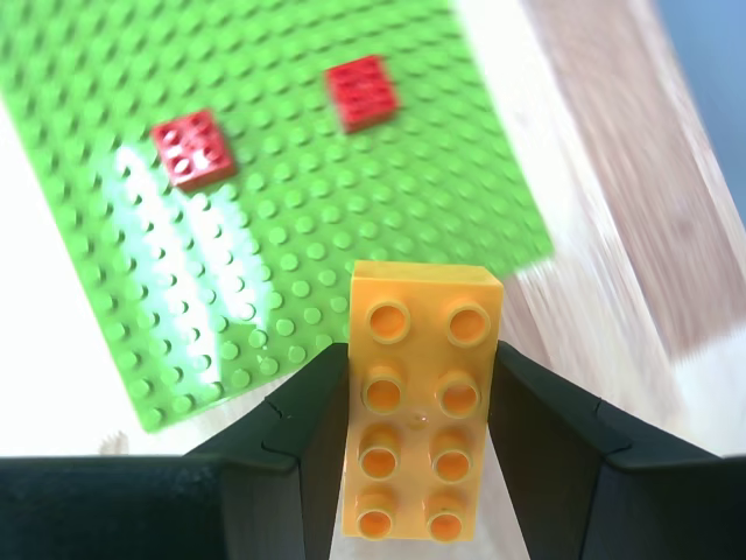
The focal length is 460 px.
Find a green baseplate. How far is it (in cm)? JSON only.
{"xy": [216, 286], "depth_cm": 25.4}
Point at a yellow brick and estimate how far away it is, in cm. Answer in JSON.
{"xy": [423, 320], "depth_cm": 9.9}
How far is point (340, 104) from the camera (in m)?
0.253
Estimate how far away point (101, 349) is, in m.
0.244
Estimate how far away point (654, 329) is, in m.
0.300
